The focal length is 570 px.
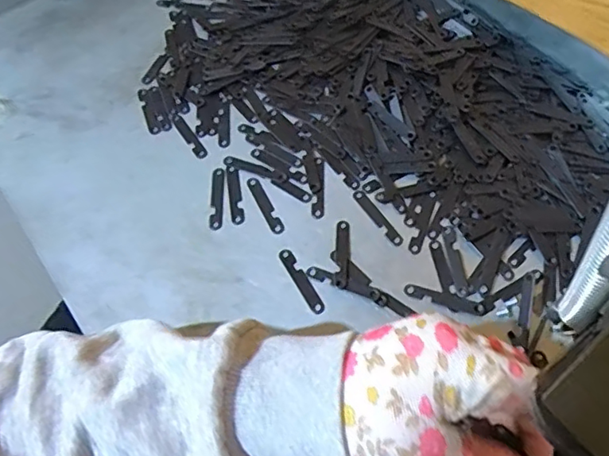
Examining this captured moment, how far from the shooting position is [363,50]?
0.458 m

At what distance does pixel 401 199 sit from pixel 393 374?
177 mm

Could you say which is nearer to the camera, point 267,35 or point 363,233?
point 363,233

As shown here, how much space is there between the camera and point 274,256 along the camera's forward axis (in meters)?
0.390

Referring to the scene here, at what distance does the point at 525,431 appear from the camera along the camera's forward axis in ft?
0.831

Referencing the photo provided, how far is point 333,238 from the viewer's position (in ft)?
1.275

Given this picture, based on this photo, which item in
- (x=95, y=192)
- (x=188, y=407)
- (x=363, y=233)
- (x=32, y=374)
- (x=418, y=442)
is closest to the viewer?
(x=418, y=442)

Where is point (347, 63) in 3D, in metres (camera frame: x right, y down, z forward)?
(0.036, -0.134, 0.459)

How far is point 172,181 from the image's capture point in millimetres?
430

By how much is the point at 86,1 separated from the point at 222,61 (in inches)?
6.16

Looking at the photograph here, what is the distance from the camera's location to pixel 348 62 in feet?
1.507

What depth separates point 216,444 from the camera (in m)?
0.253

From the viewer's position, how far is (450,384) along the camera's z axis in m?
0.237

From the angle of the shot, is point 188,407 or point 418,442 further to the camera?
point 188,407

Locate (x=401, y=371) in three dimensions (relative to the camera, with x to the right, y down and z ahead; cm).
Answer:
(4.2, 6.2, 24.1)

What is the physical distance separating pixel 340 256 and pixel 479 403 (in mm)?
161

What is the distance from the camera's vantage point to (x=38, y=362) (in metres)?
0.300

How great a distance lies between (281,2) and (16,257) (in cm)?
137.5

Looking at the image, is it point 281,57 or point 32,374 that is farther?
point 281,57

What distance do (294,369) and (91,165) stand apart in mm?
269

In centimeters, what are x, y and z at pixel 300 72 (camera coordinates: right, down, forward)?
(-0.2, -12.8, 46.8)

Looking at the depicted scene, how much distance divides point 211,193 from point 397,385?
0.229 metres

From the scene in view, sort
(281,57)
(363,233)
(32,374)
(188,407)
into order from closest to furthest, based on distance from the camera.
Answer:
1. (188,407)
2. (32,374)
3. (363,233)
4. (281,57)
